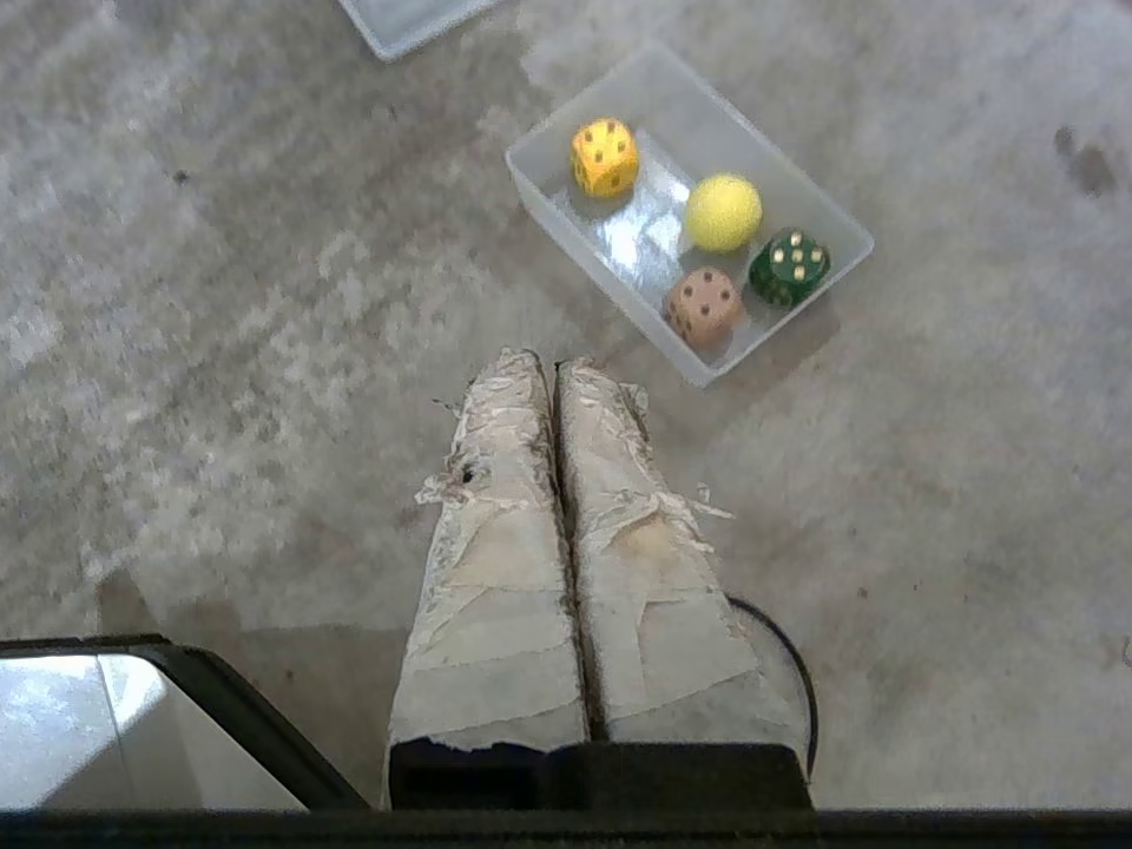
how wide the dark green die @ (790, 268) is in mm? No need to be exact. ~56 mm
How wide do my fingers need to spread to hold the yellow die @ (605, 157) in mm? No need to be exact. ~62 mm
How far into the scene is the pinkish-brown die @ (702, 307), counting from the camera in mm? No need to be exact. ~631 mm
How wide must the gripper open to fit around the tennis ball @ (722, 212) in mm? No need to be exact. ~64 mm
